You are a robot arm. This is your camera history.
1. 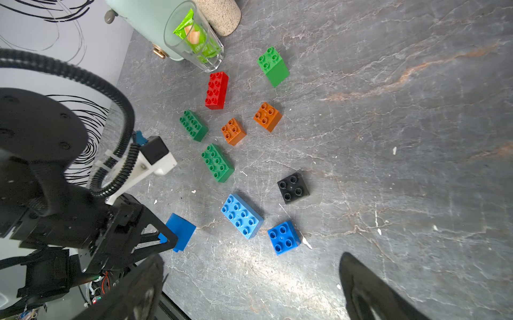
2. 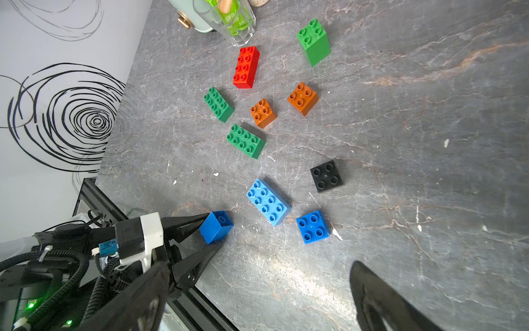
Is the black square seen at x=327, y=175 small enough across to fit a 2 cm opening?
Nope
